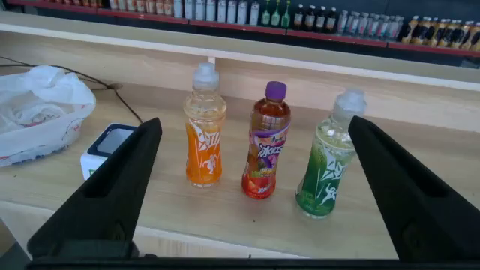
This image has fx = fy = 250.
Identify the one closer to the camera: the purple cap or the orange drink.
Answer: The purple cap.
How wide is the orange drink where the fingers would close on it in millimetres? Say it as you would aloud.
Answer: Fifty-three millimetres.
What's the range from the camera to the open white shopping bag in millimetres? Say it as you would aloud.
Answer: Five hundred eighty-two millimetres.
